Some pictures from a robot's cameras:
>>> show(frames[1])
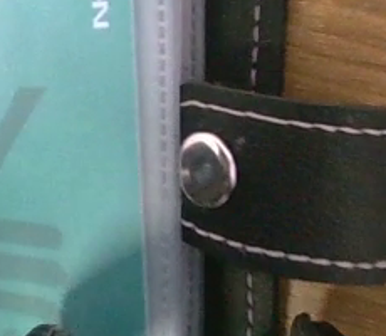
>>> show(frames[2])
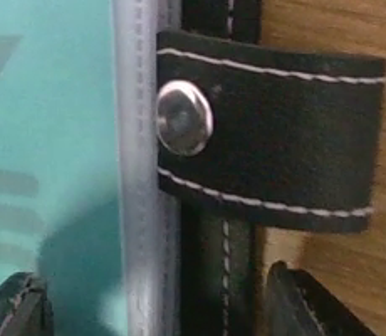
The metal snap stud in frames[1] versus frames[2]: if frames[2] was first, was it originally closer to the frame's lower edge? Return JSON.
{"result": "no"}
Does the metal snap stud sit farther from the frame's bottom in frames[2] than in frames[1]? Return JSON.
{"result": "yes"}
